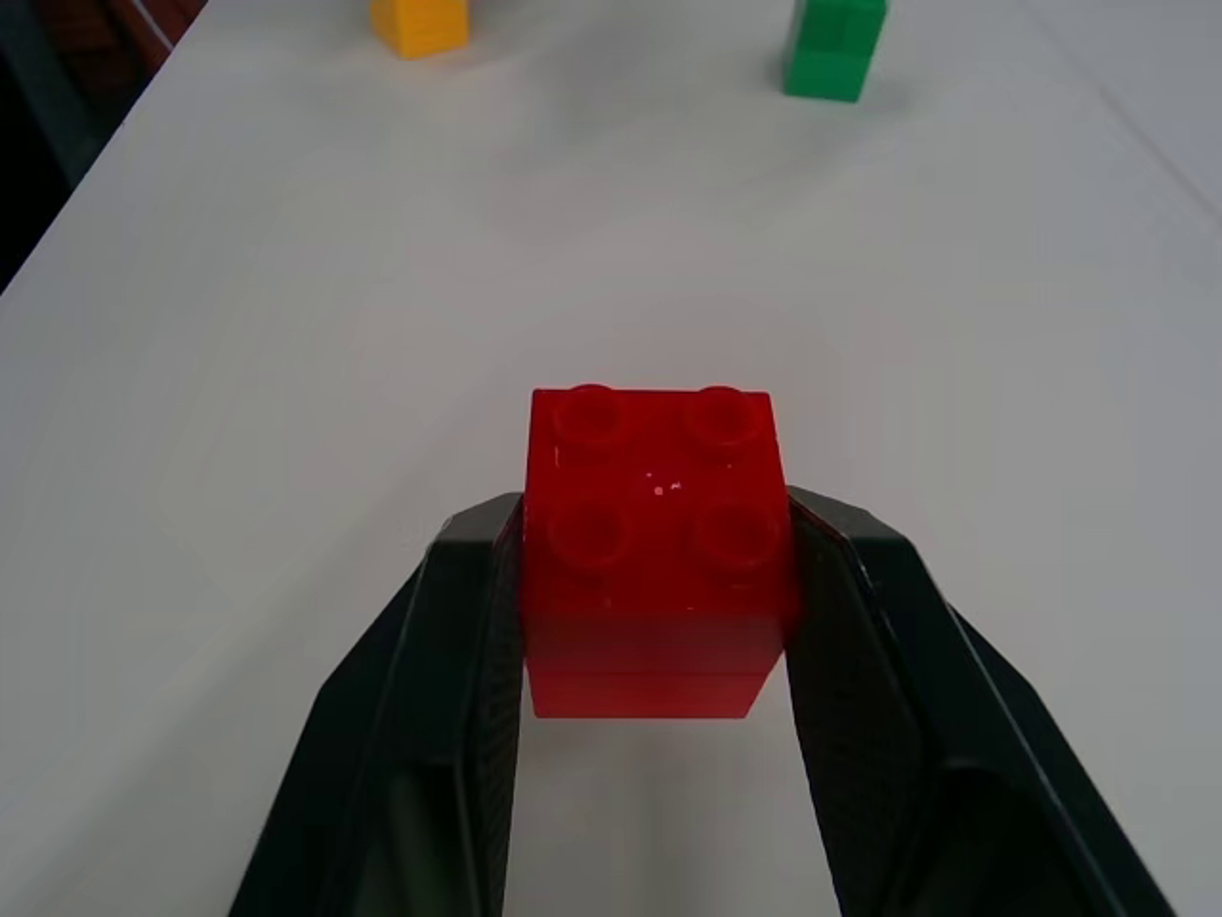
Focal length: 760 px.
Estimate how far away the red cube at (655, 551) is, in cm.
8.5
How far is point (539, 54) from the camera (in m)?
0.323
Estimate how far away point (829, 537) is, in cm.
7.6
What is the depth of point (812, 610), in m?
0.079
